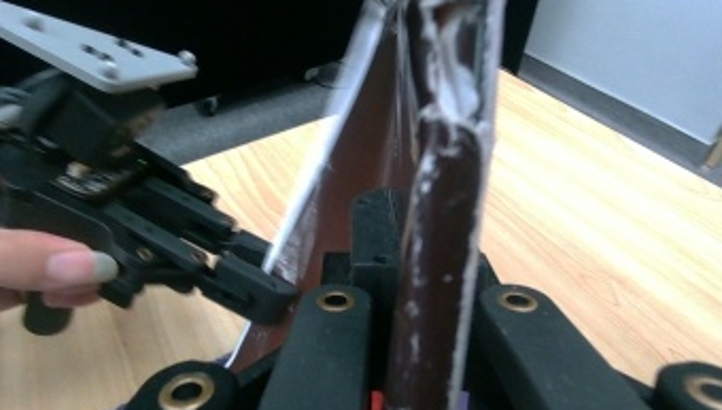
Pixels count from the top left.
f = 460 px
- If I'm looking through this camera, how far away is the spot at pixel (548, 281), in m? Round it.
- ~0.33 metres
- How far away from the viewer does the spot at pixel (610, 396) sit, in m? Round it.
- ~0.05 metres
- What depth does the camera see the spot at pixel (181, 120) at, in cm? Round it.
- ~160 centimetres
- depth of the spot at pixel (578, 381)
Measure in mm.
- ~55 millimetres
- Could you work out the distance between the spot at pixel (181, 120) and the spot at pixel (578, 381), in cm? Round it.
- ~170 centimetres
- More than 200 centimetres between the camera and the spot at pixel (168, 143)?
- no
